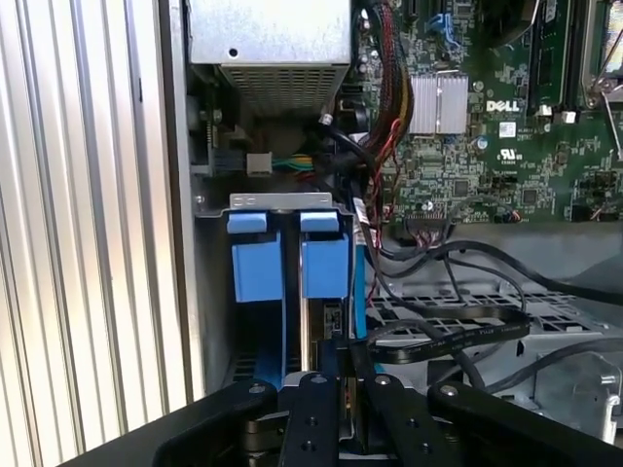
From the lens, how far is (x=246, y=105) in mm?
219

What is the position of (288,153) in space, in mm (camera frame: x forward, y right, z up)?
(293, -17, 65)

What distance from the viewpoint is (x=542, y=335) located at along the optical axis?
0.245m

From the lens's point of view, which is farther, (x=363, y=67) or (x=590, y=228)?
(x=590, y=228)

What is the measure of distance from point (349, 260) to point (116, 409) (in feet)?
0.953

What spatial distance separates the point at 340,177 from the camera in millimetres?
248

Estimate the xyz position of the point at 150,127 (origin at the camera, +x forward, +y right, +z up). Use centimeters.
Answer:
(31.1, -13.0, 9.0)

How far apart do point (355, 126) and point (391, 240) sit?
99 millimetres

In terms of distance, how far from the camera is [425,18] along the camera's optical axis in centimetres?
28.5

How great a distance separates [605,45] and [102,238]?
0.429 meters

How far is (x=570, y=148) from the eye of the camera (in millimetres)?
309

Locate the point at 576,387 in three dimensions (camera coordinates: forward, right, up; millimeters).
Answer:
(209, 146, -82)

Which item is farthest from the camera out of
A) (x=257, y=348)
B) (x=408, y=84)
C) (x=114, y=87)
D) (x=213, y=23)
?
(x=114, y=87)

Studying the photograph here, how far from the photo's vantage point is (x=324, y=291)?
17.2 centimetres

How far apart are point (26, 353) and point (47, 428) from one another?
7.1cm

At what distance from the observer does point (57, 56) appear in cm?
29.7

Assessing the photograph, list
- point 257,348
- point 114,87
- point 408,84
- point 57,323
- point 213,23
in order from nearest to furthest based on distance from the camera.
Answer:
point 213,23, point 408,84, point 257,348, point 114,87, point 57,323

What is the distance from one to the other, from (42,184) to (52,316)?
0.112 m

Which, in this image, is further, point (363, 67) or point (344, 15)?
point (363, 67)

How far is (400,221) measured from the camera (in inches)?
12.21

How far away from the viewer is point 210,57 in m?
0.146

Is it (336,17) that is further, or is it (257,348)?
(257,348)

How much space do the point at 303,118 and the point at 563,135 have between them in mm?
210
